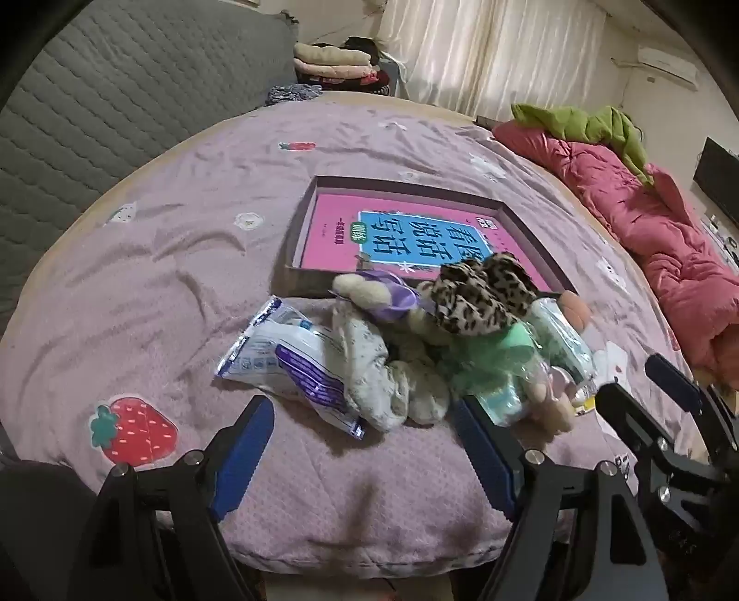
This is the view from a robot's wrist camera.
Operator: Is the spot at pixel (519, 172) or the shallow box at (305, 217) the nearer one?
(A) the shallow box at (305, 217) (B) the spot at pixel (519, 172)
Robot: (A)
Operator: Depth of the pink book at (342, 231) from the viewer?
(A) 7 centimetres (B) 14 centimetres (C) 67 centimetres (D) 31 centimetres
Robot: (D)
Operator: How far do you reckon the shallow box at (305, 217) is from the leopard-print cloth at (481, 296)?
(A) 49 centimetres (B) 23 centimetres (C) 102 centimetres (D) 216 centimetres
Robot: (B)
Operator: How much farther off is the bed at (139, 278) than the pale speckled cloth at (365, 370)?
(A) 6 centimetres (B) 13 centimetres
Robot: (A)
Operator: what is distance of the leopard-print cloth at (481, 296) to the camera
(A) 37 centimetres (B) 59 centimetres (C) 15 centimetres (D) 23 centimetres
Robot: (C)
Operator: Work out which of the spot at pixel (231, 549) and the spot at pixel (566, 405) is closer to the camera.
(A) the spot at pixel (231, 549) (B) the spot at pixel (566, 405)
Robot: (A)
Operator: Depth estimate for the white-and-blue packet at (287, 365), please.
(A) 16 centimetres (B) 31 centimetres
Robot: (A)
